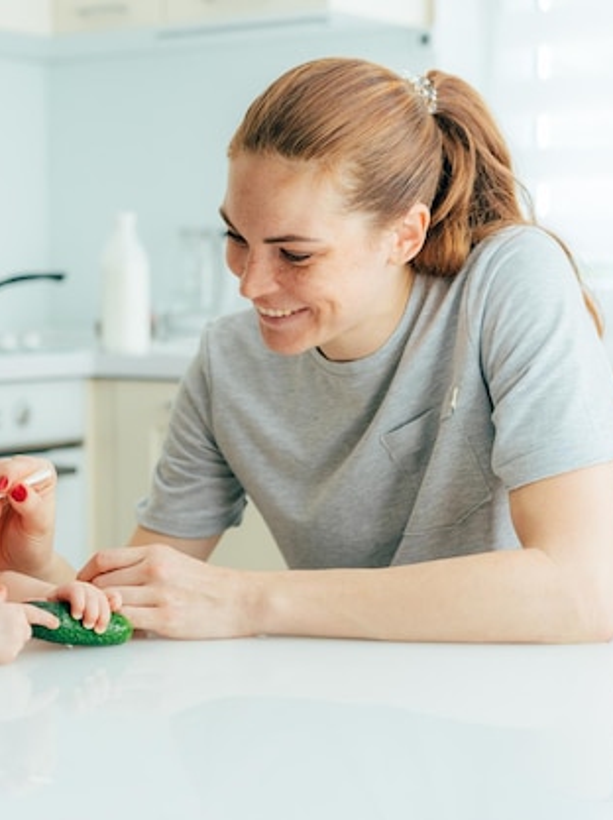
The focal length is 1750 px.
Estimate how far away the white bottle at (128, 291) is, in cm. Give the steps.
Endpoints: (125, 211), (125, 354)
Actual size ≈ 30.9 cm
Apparent size = 354 - 211 = 143 px
Distance = focal length · actual size / apparent size = 1750 · 30.9 / 143 = 378.1 cm
